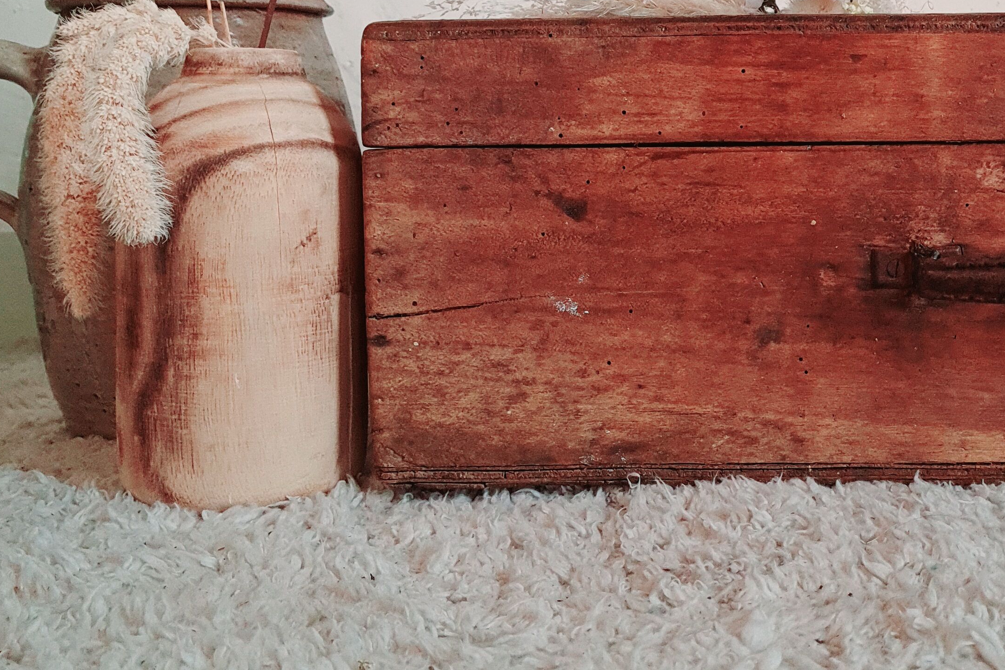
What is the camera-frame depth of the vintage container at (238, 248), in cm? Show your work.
Edge pixels: (221, 44), (221, 510)
Actual span across the view ≈ 20.5 cm
Apparent span = 510 - 44 = 466 px
Focal length ≈ 1410 px
Distance from the camera = focal length · actual span / apparent span = 1410 · 20.5 / 466 = 62.0 cm
